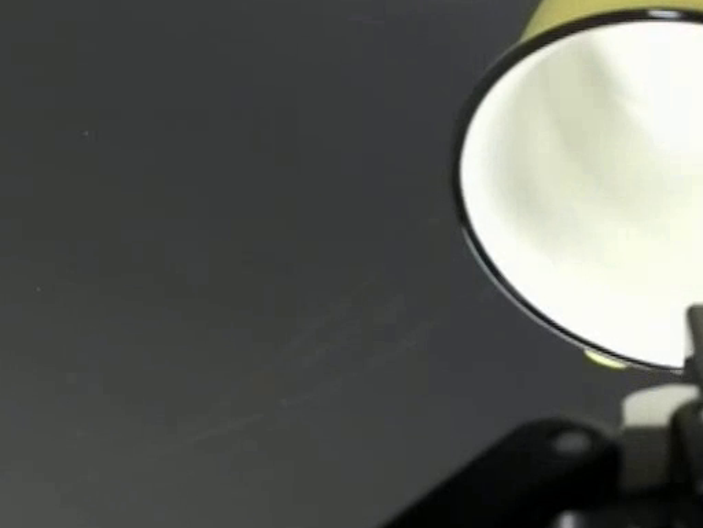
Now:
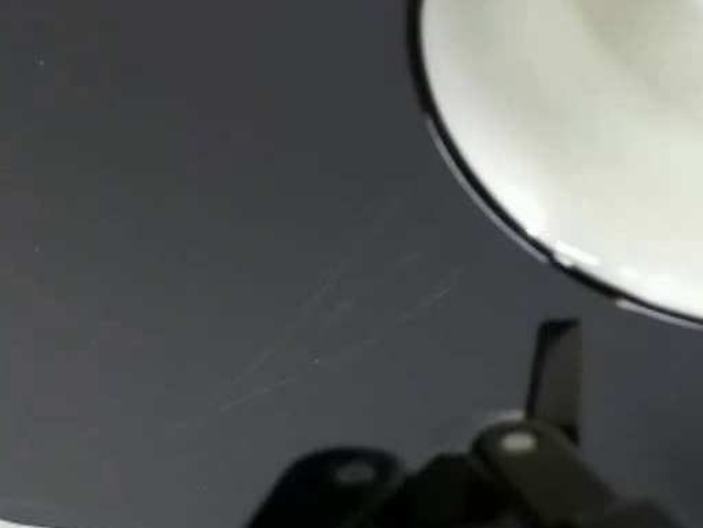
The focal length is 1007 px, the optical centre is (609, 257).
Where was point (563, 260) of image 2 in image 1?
[552, 317]
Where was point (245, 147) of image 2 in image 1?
[257, 214]
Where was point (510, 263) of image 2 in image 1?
[483, 317]
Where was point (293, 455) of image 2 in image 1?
[247, 490]
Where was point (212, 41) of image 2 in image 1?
[246, 128]
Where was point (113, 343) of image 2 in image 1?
[93, 379]
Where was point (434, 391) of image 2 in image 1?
[390, 431]
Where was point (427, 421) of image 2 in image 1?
[380, 459]
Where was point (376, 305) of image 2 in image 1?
[350, 354]
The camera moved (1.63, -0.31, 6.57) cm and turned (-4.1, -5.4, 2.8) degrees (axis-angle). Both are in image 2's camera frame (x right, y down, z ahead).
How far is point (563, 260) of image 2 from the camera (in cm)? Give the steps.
Same point in image 1: (552, 317)
Lens distortion: small
Corrected for the turn = (552, 317) rotated by (4.1, 5.4, -2.8) degrees = (648, 245)
Disparity in x = 648 - 563 = 85 px
Pixels from centre = 648 - 609 = 39 px
Depth = (focal length * move right - pixels from centre * move ahead) / disparity = (1007 * 1.63 - 39 * 6.57) / 85 = (1641.41 - 256.23) / 85 = 1385.18 / 85 = 16.3 cm
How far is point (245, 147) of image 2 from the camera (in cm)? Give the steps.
Same point in image 1: (257, 214)
Lens distortion: small
Corrected for the turn = (257, 214) rotated by (4.1, 5.4, -2.8) degrees = (356, 158)
Disparity in x = 356 - 245 = 111 px
Pixels from centre = 356 - 609 = -253 px
Depth = (focal length * move right - pixels from centre * move ahead) / disparity = (1007 * 1.63 - (-253) * 6.57) / 111 = (1641.41 - (-1662.21)) / 111 = 3303.62 / 111 = 29.8 cm
